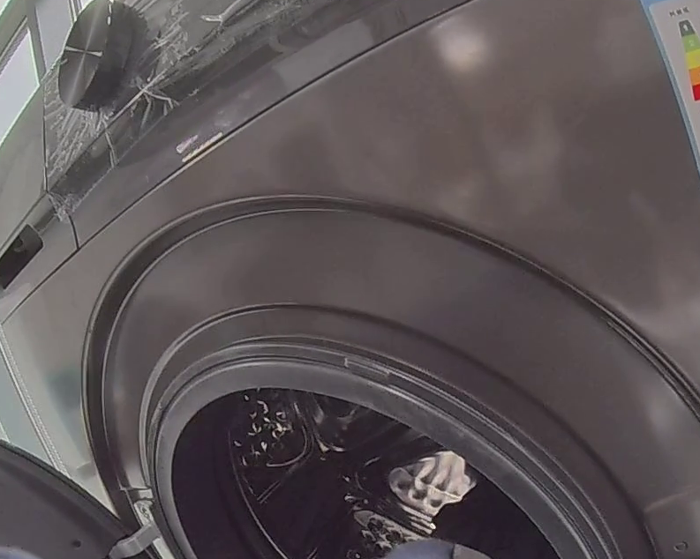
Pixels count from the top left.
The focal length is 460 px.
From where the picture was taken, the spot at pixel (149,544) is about 34.1 centimeters away.
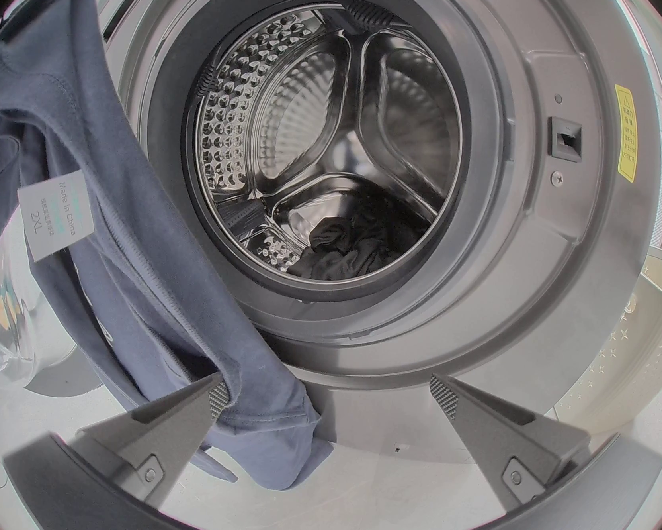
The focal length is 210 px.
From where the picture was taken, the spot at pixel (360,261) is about 31.2 centimeters away.
